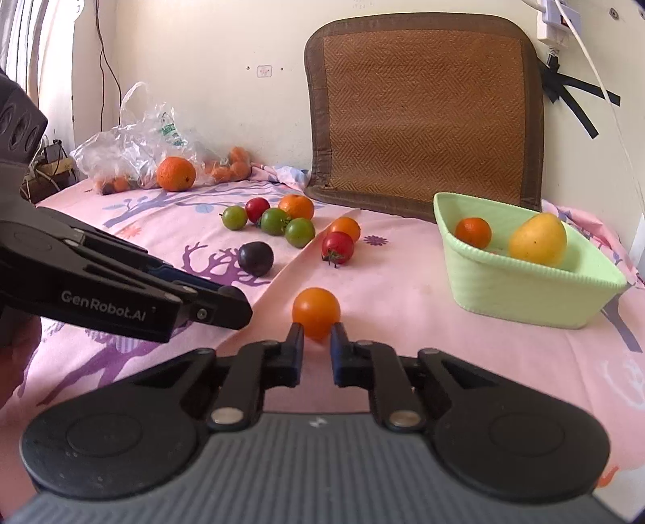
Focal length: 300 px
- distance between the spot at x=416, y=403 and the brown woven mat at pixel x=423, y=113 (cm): 45.4
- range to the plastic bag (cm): 50.8
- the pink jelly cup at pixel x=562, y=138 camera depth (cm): not in frame
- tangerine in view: yes
